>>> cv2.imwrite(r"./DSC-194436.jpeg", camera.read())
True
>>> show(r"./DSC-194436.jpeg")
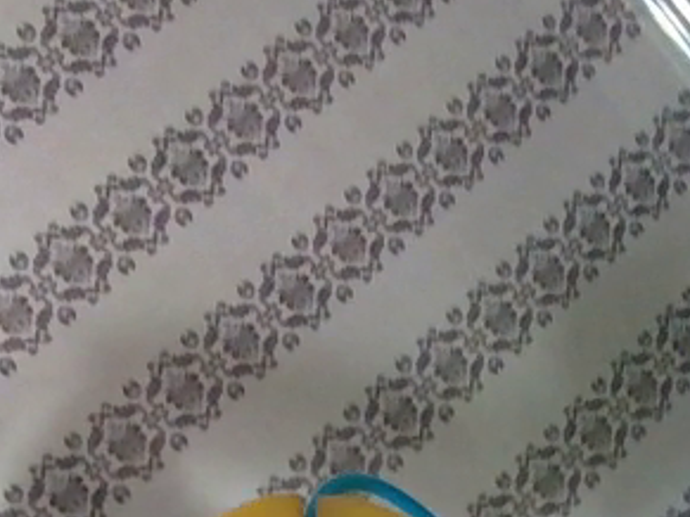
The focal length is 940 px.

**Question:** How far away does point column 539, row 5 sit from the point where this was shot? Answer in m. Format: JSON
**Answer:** {"value_m": 0.821}

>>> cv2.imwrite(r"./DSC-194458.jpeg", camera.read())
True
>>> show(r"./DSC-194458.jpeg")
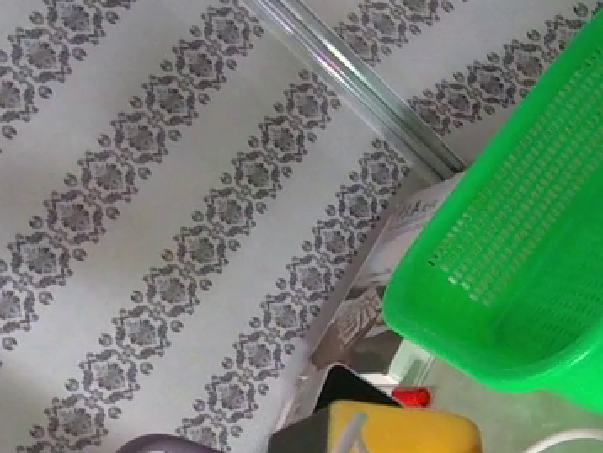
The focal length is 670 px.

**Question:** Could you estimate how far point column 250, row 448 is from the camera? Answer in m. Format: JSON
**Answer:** {"value_m": 0.775}

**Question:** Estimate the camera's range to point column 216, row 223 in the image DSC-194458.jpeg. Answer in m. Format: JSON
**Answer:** {"value_m": 0.799}

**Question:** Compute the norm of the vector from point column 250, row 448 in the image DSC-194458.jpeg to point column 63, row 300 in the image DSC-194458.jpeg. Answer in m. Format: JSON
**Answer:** {"value_m": 0.278}

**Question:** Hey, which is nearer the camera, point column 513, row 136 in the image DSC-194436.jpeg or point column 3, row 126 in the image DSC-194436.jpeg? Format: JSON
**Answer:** {"value": "point column 3, row 126 in the image DSC-194436.jpeg"}

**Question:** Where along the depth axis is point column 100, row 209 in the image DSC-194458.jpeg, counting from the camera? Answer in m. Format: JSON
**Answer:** {"value_m": 0.743}

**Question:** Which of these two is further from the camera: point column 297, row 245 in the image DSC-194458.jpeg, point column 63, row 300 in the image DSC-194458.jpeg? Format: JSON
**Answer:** {"value": "point column 297, row 245 in the image DSC-194458.jpeg"}

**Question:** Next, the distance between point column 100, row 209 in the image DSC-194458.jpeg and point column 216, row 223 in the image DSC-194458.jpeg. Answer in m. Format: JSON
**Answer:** {"value_m": 0.135}

